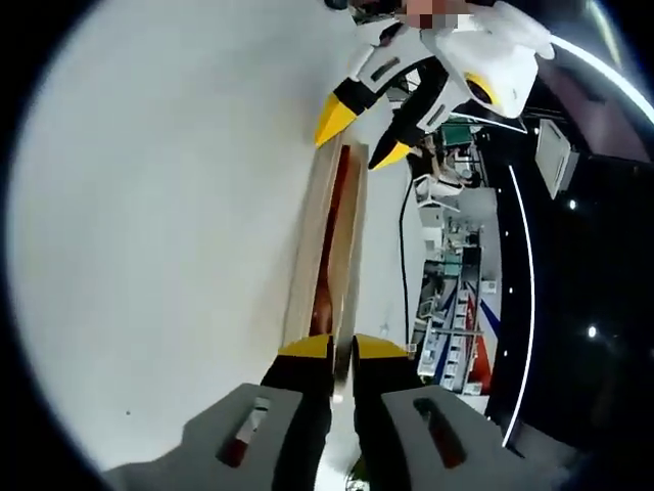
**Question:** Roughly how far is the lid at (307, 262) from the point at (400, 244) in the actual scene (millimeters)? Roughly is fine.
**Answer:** 366

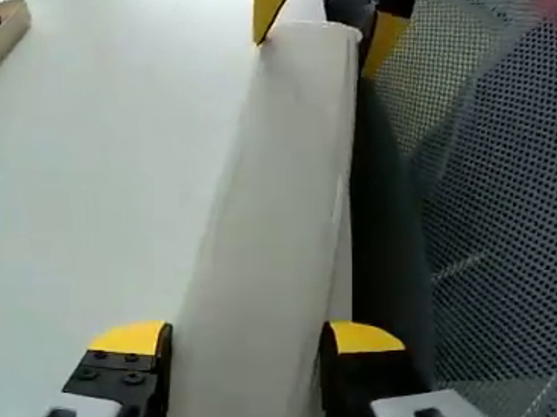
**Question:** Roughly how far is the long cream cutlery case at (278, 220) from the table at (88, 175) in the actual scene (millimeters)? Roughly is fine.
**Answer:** 97

